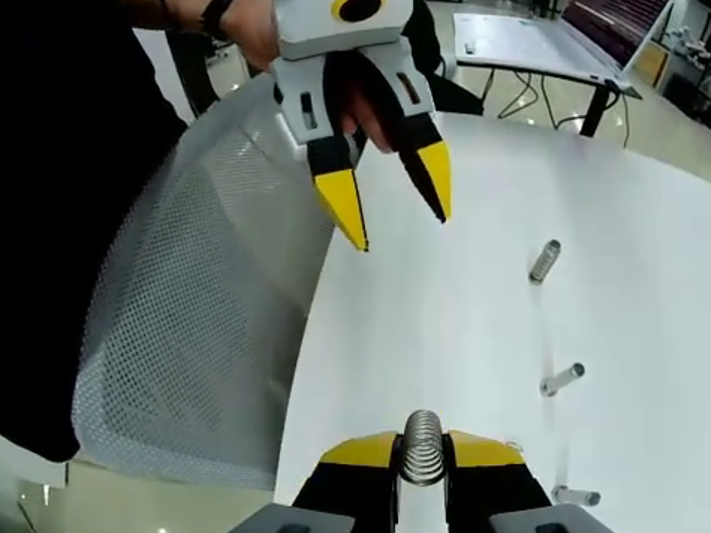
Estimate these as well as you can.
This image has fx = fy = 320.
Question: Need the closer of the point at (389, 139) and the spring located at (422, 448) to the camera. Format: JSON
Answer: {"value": "spring located at (422, 448)"}

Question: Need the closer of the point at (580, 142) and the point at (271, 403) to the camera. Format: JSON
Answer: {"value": "point at (271, 403)"}

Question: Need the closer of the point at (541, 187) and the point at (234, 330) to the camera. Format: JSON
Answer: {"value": "point at (234, 330)"}

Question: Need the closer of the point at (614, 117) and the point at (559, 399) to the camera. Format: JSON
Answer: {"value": "point at (559, 399)"}

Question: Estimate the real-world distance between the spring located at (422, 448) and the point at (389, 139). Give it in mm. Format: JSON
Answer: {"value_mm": 180}

